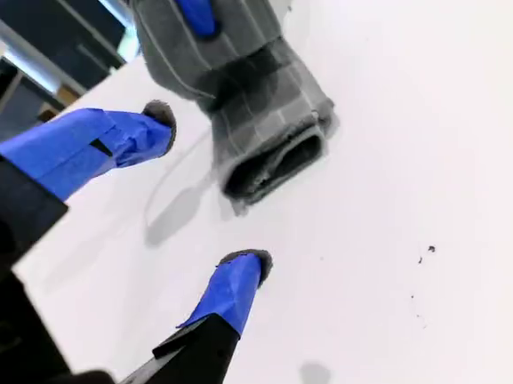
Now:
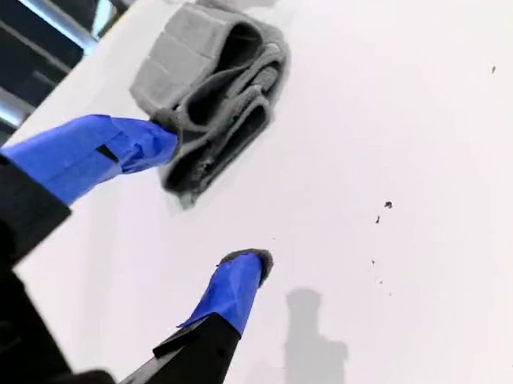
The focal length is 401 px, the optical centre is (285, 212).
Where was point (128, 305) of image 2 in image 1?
[176, 294]
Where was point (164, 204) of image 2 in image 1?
[220, 209]
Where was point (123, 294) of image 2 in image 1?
[171, 283]
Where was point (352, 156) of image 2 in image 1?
[402, 197]
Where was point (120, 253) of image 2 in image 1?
[170, 245]
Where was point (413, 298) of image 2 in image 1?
[446, 335]
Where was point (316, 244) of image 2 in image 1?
[361, 270]
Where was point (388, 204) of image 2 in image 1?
[432, 249]
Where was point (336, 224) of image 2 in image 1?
[381, 256]
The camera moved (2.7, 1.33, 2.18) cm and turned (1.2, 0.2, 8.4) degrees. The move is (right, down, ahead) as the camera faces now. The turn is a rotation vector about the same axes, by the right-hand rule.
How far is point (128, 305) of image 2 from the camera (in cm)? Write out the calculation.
In image 1: (176, 294)
Lens distortion: small
Corrected for the turn = (176, 294) rotated by (-1.2, -0.2, -8.4) degrees = (188, 318)
Disparity in x = 188 - 128 = 60 px
Pixels from centre = 188 - 285 = -97 px
Depth = (focal length * move right - pixels from centre * move ahead) / disparity = (401 * 2.7 - (-97) * 2.18) / 60 = (1082.7 - (-211.46)) / 60 = 1294.16 / 60 = 21.6 cm
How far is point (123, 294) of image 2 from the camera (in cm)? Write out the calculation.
In image 1: (171, 283)
Lens distortion: small
Corrected for the turn = (171, 283) rotated by (-1.2, -0.2, -8.4) degrees = (181, 308)
Disparity in x = 181 - 123 = 58 px
Pixels from centre = 181 - 285 = -104 px
Depth = (focal length * move right - pixels from centre * move ahead) / disparity = (401 * 2.7 - (-104) * 2.18) / 58 = (1082.7 - (-226.72)) / 58 = 1309.42 / 58 = 22.6 cm
